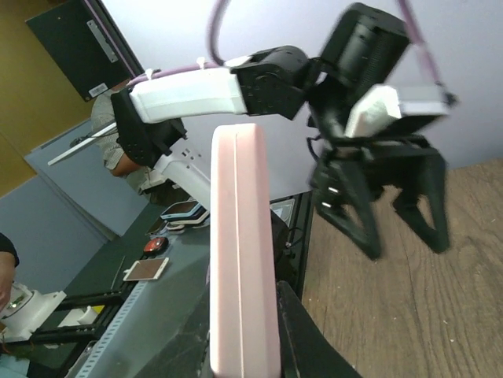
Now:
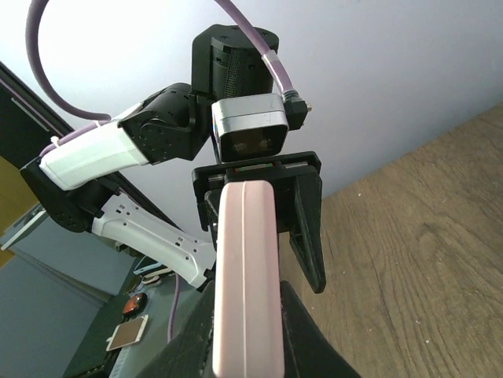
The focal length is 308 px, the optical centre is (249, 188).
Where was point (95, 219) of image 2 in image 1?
[163, 156]
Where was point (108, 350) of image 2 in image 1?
[124, 280]
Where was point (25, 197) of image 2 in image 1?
[56, 123]
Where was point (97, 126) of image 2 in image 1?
[200, 68]
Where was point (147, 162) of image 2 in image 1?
[244, 112]
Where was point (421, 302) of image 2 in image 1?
[452, 305]
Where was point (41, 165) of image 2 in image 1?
[132, 93]
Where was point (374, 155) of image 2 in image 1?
hidden
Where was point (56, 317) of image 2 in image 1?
[63, 242]
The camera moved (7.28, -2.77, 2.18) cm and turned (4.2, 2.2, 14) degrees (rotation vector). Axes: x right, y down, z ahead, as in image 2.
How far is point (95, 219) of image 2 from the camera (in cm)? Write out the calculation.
In image 1: (163, 156)
Lens distortion: small
Without the rotation = (163, 156) rotated by (-4.2, -2.2, -14) degrees = (148, 202)
Parallax in x = 148 - 95 = 53 px
Pixels from centre = 148 - 249 = -101 px
Depth = (focal length * move right - pixels from centre * move ahead) / parallax = (308 * 7.28 - (-101) * 2.18) / 53 = (2242.24 - (-220.18)) / 53 = 2462.42 / 53 = 46.5 cm
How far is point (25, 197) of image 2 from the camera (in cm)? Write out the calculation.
In image 1: (56, 123)
Lens distortion: small
Without the rotation = (56, 123) rotated by (-4.2, -2.2, -14) degrees = (33, 195)
Parallax in x = 33 - 25 = 8 px, too small to triangulate
Estimated depth ~ 328.3 cm
